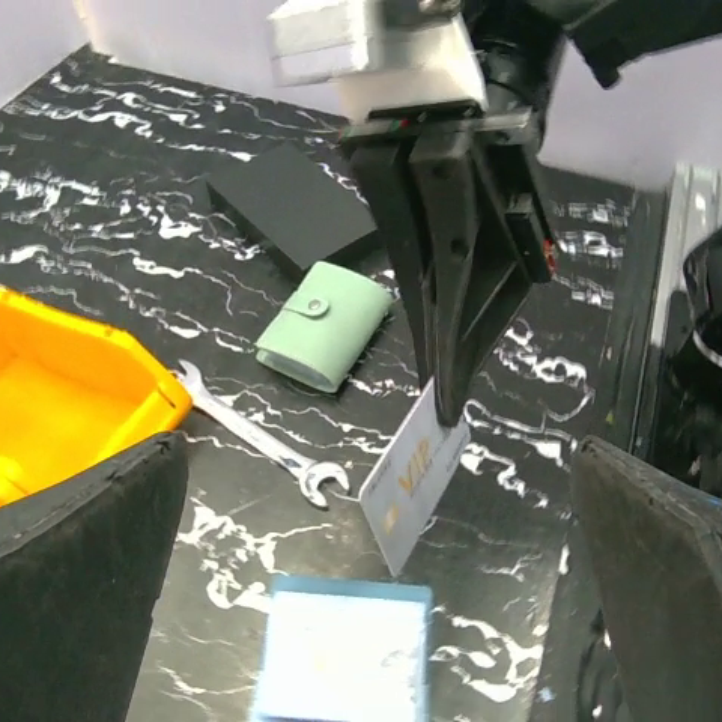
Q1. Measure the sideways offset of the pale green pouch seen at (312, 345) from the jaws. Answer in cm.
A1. 5.6 cm left

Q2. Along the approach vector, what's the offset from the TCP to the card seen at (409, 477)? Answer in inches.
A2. 2.2 in

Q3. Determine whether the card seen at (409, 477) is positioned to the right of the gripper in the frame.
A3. Yes

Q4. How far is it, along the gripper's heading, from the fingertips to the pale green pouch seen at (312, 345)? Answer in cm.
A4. 25.7 cm

